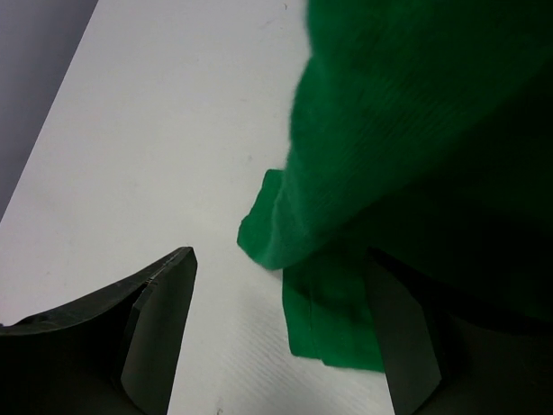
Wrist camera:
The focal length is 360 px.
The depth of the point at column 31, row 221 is 33.9 cm.
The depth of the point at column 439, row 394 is 7.7 cm.
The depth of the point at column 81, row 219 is 30.7 cm.
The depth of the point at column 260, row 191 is 22.3 cm.
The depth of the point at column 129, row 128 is 30.0 cm.
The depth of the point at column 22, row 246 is 34.0 cm.
